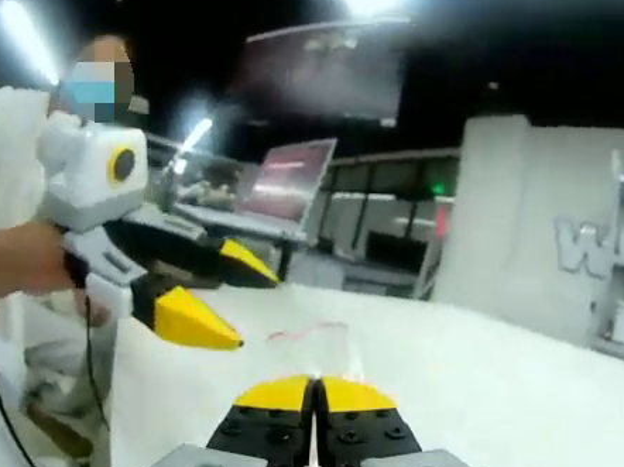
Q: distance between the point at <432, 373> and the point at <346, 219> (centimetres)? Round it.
443 centimetres.
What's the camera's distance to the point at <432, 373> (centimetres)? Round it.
35 centimetres.
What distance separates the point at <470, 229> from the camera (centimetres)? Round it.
260 centimetres.
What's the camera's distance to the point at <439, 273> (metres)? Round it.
2.76 metres.
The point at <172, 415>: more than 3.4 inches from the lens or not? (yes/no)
Yes.
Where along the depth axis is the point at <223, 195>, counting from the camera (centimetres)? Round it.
415 centimetres.
